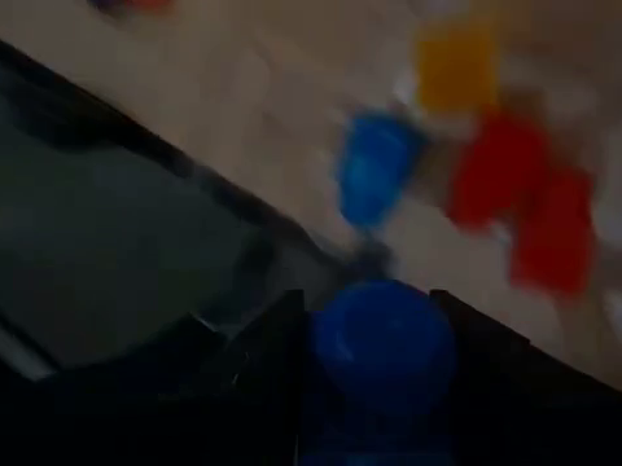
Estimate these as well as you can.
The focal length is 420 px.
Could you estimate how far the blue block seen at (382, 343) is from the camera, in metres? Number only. 0.075
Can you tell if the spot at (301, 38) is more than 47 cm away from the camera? Nope
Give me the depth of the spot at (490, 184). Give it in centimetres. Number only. 19.8
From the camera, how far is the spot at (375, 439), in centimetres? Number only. 7.5
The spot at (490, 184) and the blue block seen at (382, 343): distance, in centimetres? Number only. 14.9
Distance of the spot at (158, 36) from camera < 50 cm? Yep
